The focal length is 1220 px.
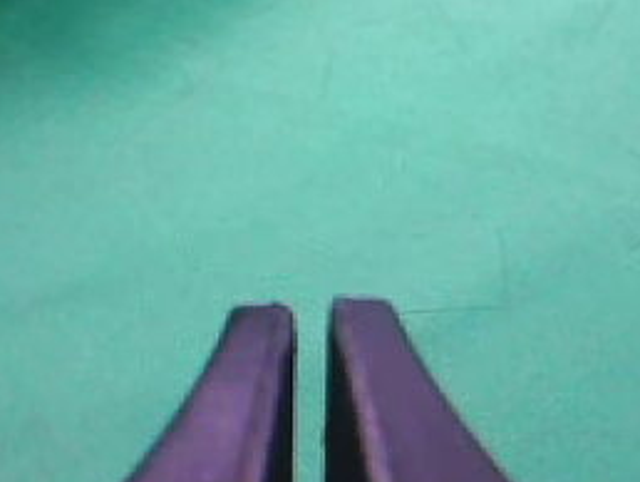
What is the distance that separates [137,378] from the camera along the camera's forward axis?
1.110ft

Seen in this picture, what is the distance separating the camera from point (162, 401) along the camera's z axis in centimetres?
33.2

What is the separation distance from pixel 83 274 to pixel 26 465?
0.207ft

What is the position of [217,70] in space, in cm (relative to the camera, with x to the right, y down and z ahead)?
(-3.6, -5.9, 42.0)

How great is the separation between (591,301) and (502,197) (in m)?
0.045

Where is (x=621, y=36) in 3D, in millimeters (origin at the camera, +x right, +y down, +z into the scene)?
(99, -67, 399)

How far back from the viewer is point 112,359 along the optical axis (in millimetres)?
344

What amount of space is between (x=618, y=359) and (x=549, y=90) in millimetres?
103

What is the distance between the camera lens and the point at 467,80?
15.60 inches

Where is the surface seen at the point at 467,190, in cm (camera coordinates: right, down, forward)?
(4.4, -1.5, 36.4)

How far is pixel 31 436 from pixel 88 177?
0.310 feet

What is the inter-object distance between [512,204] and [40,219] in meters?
0.146

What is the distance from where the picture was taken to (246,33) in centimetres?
43.3

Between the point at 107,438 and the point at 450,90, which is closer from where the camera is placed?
the point at 107,438

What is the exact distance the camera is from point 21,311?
14.23 inches

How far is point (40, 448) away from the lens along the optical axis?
12.96 inches

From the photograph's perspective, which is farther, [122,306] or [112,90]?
[112,90]

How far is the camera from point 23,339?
1.162 ft

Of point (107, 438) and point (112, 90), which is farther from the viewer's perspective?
point (112, 90)

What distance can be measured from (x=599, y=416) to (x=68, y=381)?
0.462 ft

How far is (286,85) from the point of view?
409 millimetres
